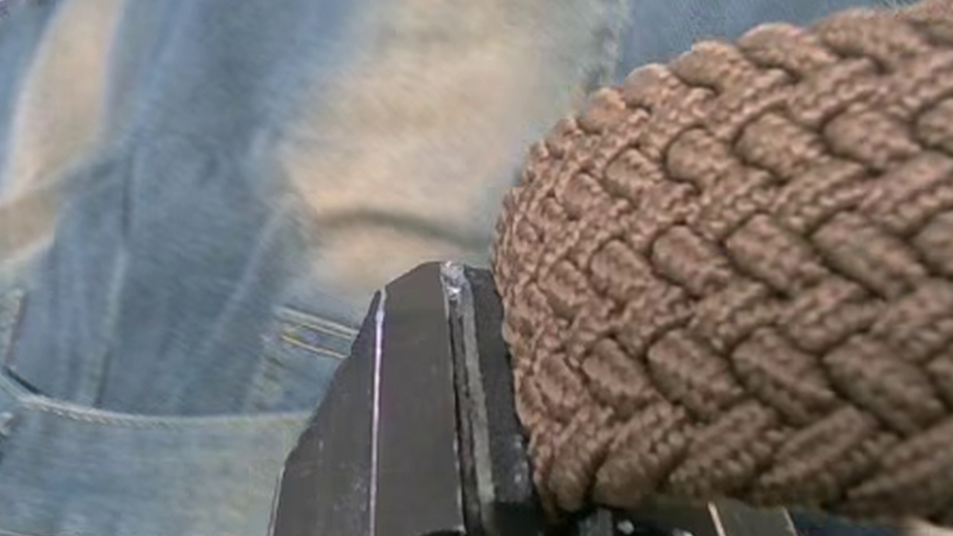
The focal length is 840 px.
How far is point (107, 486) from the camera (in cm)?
25.8
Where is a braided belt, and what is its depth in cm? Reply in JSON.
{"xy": [837, 313], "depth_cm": 5.5}
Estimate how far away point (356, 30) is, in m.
0.285
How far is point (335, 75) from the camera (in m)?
0.283
